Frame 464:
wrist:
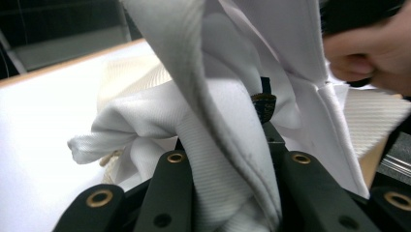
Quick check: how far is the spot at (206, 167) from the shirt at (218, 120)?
Straight-line distance, the spot at (206, 167) to the shirt at (218, 120): 1.6 centimeters.
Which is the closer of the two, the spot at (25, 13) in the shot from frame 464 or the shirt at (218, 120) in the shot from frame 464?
Of the two, the spot at (25, 13) in the shot from frame 464 and the shirt at (218, 120) in the shot from frame 464, the one nearest the camera is the shirt at (218, 120) in the shot from frame 464.
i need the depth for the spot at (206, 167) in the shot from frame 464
From where the picture was taken, the spot at (206, 167) in the shot from frame 464 is about 7.0 centimeters away.
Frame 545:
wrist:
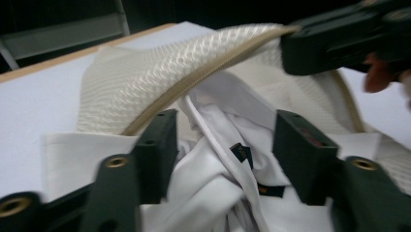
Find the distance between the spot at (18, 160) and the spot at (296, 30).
distance from the spot at (18, 160) to the spot at (296, 30) is roughly 27.4 centimeters
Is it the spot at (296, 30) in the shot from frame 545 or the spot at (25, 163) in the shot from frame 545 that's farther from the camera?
Of the pair the spot at (296, 30) in the shot from frame 545 and the spot at (25, 163) in the shot from frame 545, the one farther out is the spot at (25, 163) in the shot from frame 545.
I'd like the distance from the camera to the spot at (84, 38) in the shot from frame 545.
The distance from the camera to the spot at (84, 38) in the shot from frame 545 comes out to 147.9 centimeters.
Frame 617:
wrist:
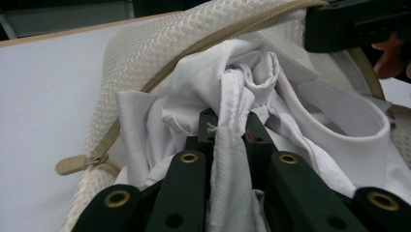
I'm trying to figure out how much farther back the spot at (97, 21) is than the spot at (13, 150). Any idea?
The additional distance from the camera to the spot at (97, 21), beyond the spot at (13, 150), is 132.4 centimeters.
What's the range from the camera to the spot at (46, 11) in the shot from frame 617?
The image puts the spot at (46, 11) in the shot from frame 617 at a depth of 129.8 centimeters.
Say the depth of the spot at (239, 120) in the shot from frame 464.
The spot at (239, 120) in the shot from frame 464 lies at roughly 7.3 centimeters from the camera.
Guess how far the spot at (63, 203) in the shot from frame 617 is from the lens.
From the look of it, the spot at (63, 203) in the shot from frame 617 is 15.5 centimeters from the camera.
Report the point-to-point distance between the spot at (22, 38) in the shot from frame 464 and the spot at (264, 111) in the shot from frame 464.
The Euclidean distance from the spot at (22, 38) in the shot from frame 464 to the spot at (264, 111) in the shot from frame 464 measures 171.7 centimeters.
